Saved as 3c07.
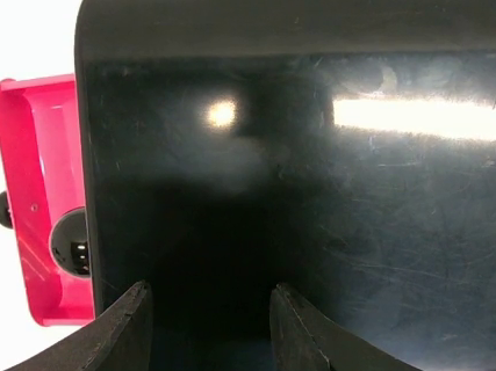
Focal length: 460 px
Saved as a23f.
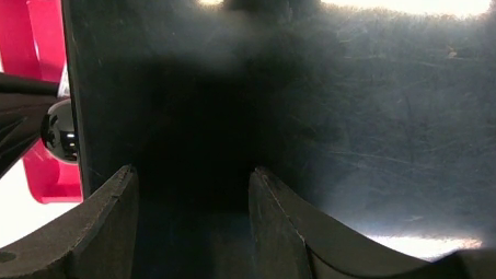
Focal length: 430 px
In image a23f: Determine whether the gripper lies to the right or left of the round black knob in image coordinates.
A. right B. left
A.
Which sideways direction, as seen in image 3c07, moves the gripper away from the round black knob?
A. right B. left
A.
